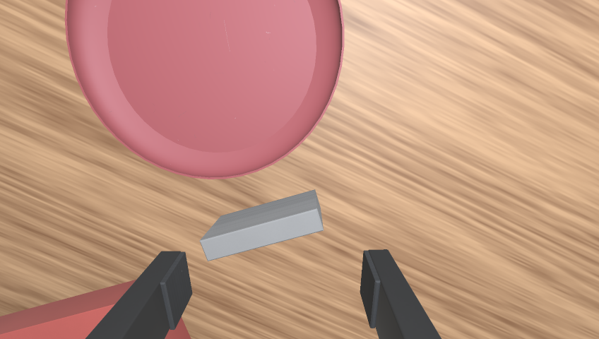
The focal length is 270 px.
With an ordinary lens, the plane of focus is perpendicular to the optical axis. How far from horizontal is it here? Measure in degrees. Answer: 12
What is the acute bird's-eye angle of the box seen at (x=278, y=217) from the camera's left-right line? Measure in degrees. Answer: 17
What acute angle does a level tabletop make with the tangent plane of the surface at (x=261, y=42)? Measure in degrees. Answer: 0
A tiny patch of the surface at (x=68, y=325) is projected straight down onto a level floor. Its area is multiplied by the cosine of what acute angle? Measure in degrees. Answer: 0
